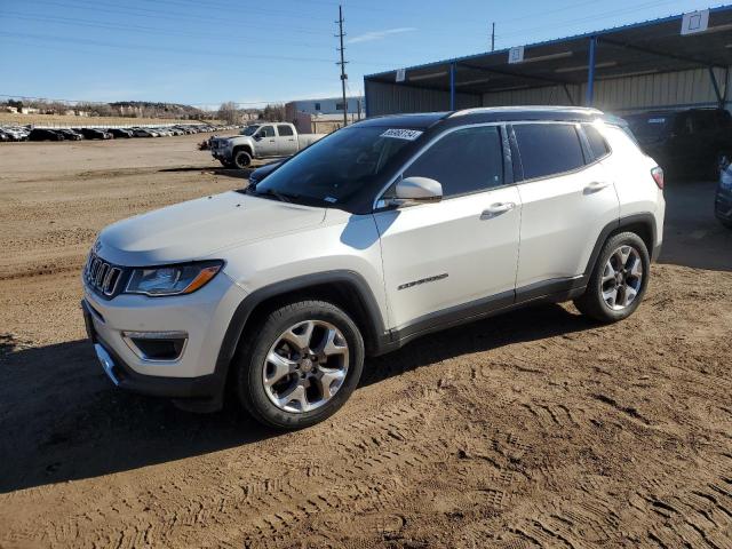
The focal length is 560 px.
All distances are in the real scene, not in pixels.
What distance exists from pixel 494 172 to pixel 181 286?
2.25 metres

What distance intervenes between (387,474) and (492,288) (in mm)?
1571

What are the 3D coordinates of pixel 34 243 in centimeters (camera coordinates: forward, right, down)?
(831, -491, -47)

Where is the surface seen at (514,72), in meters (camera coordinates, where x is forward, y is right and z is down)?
(22.20, 5.87, -8.00)

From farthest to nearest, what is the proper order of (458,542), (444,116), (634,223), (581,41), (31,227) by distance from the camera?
(581,41)
(31,227)
(634,223)
(444,116)
(458,542)

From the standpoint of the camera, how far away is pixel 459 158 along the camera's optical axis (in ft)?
12.4

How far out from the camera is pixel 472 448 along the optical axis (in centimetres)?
301

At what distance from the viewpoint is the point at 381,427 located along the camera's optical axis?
327 cm

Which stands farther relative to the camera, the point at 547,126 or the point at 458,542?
the point at 547,126

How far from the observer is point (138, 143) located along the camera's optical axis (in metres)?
49.2

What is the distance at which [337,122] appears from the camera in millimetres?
51031

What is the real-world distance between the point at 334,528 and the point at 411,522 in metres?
0.34

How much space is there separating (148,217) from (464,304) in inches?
84.6

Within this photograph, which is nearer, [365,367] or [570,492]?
[570,492]

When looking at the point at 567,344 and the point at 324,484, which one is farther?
the point at 567,344

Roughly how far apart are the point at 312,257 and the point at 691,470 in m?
2.19

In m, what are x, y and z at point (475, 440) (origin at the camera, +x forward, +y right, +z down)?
(3.08, 0.60, 0.91)

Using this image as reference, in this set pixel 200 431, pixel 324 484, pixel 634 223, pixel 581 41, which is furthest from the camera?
pixel 581 41

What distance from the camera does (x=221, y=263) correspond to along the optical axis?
9.36 feet

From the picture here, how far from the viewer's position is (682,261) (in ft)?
22.4

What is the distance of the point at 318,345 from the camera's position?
321 centimetres

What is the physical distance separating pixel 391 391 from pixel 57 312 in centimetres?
349

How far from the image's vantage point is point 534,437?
309cm
